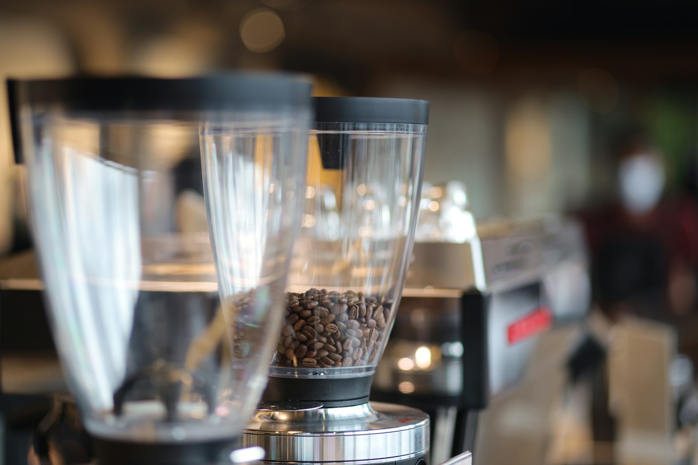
distance the coffee grinder at x=155, y=270 to the black rubber rim at x=167, y=91 (centimetres): 13.5
the coffee grinder at x=155, y=270_width (centimetres): 17.0
length of the black rubber rim at x=167, y=91 (centimetres): 19.0
